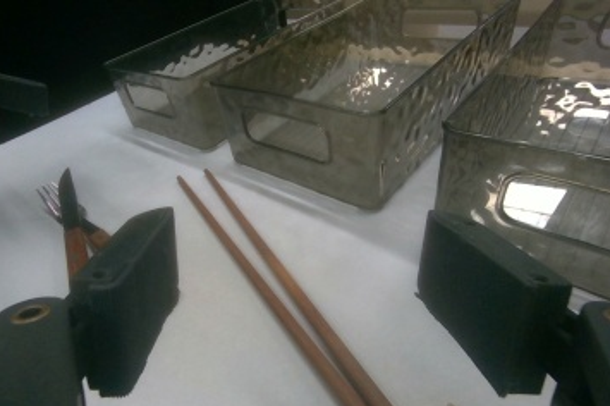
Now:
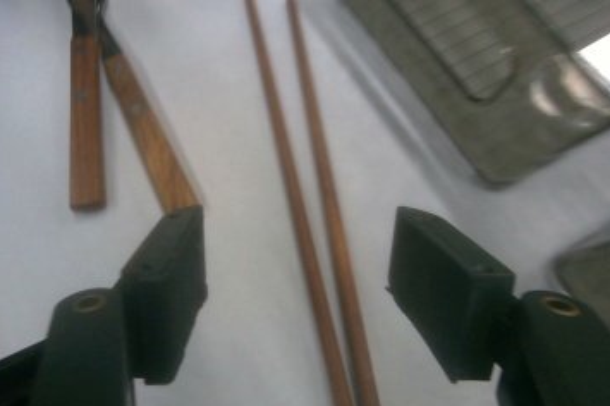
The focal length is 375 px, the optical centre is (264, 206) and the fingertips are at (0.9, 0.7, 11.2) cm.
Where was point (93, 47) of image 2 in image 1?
[80, 232]
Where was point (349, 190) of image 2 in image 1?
[281, 247]
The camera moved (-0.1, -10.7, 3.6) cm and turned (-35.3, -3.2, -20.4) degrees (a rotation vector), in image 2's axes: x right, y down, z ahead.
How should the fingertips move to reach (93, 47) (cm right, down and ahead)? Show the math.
Same point in image 1: (80, 232)
Lens distortion: small
With the camera's turn undone = (80, 232) rotated by (35.3, 3.2, 20.4) degrees = (117, -97)
Shift in y = -97 - 47 = -144 px
Pixels from centre = -97 - 206 = -303 px
Depth = (focal length × move down - pixels from centre × move ahead) / shift = (375 × (-10.7) - (-303) × 3.6) / (-144) = (-4012.5 - (-1090.8)) / (-144) = -2921.7 / (-144) = 20.3 cm
Right of the camera = (x - centre x) × depth / focal length = (93 - 264) × 20.3 / 375 = -9.3 cm
Down from the camera = (y - centre y) × depth / focal length = (47 - 206) × 20.3 / 375 = -8.6 cm
From the fingertips = (right, down, depth) - fingertips = (-9.3, -8.6, 20.3) - (0.9, 0.7, 11.2) = (-10.2, -9.3, 9.1) cm
Is that point where the fingertips would close? no
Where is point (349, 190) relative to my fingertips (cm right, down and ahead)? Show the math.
Same point in image 1: (281, 247)
Lens distortion: small
With the camera's turn undone = (281, 247) rotated by (35.3, 3.2, 20.4) degrees = (334, 12)
Shift in y = 12 - 190 = -178 px
Pixels from centre = 12 - 206 = -194 px
Depth = (focal length × move down - pixels from centre × move ahead) / shift = (375 × (-10.7) - (-194) × 3.6) / (-178) = (-4012.5 - (-698.4)) / (-178) = -3314.1 / (-178) = 18.6 cm
Right of the camera = (x - centre x) × depth / focal length = (349 - 264) × 18.6 / 375 = 4.2 cm
Down from the camera = (y - centre y) × depth / focal length = (190 - 206) × 18.6 / 375 = -0.8 cm
From the fingertips = (right, down, depth) - fingertips = (4.2, -0.8, 18.6) - (0.9, 0.7, 11.2) = (3.3, -1.5, 7.4) cm
Is that point where the fingertips would close? no
